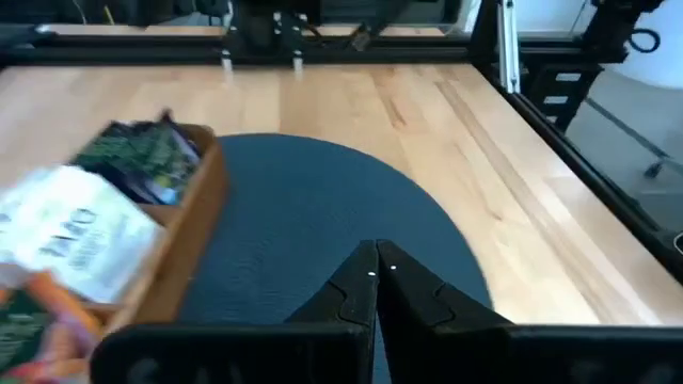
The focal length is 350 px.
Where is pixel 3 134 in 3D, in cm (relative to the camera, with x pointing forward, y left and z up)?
(37.7, 37.5, 6.7)

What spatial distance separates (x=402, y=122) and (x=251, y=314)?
0.30 metres

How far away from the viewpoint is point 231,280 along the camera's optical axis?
10.28 inches

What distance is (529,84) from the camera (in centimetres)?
61.7

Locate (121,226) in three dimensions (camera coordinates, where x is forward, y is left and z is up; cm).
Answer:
(22.5, 14.7, -2.0)

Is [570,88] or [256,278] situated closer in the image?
[256,278]

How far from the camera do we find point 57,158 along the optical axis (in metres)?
0.35

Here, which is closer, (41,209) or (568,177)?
(41,209)

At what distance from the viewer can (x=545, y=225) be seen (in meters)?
0.32

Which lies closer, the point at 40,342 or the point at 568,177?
the point at 40,342

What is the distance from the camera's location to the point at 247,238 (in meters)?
0.29

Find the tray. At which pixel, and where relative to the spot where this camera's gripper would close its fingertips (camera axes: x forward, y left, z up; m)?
(197, 208), offset (0.160, 0.125, 0.009)

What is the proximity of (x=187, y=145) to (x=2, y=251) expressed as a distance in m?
0.14

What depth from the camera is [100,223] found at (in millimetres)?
215

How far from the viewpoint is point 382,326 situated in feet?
0.30

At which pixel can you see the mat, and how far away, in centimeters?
(310,203), 32.4 centimeters

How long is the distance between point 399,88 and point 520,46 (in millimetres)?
261

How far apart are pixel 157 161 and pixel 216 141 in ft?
0.16

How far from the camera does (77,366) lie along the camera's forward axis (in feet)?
0.55
